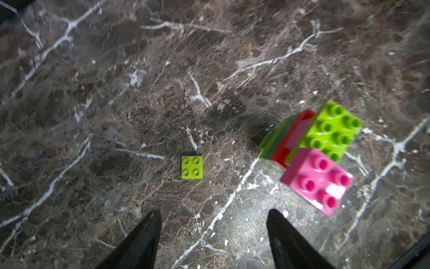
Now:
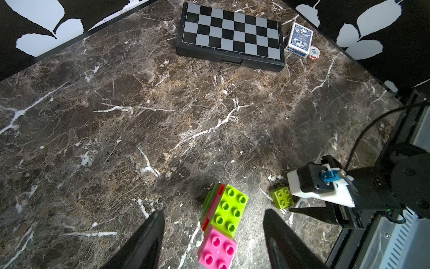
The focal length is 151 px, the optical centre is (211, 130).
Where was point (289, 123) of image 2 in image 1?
[394, 61]
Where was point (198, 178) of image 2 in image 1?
[255, 116]
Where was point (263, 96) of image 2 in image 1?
[359, 19]
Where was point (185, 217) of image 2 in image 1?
[237, 156]
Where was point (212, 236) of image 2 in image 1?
[314, 156]
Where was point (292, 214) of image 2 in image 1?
[377, 179]
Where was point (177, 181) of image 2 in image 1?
[230, 116]
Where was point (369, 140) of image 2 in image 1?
out of view
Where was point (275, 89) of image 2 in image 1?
[379, 10]
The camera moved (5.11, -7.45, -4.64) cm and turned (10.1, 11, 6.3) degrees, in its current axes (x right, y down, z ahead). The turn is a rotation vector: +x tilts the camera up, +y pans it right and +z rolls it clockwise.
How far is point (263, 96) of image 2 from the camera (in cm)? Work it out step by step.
Match in image 1: (359, 19)
Lens distortion: small, but non-square pixels can throw off triangulation
Depth ≈ 39.2 cm
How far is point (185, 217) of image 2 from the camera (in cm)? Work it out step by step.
Match in image 1: (237, 156)
Lens distortion: small, but non-square pixels can throw off triangulation
Depth ≈ 28.8 cm
